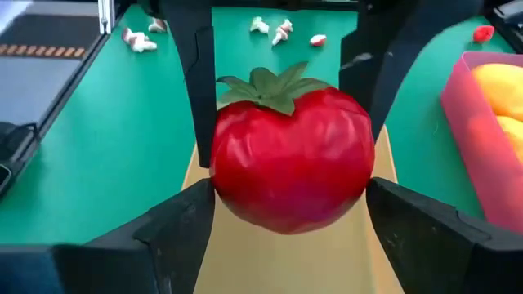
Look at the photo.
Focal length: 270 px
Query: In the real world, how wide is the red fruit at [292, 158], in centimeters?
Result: 5.8 centimeters
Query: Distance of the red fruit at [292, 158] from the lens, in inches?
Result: Depth: 3.4 inches.
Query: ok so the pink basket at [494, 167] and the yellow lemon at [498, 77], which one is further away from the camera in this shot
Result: The yellow lemon is more distant.
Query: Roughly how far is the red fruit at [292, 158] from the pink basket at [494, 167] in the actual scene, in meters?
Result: It comes to 0.297 meters.
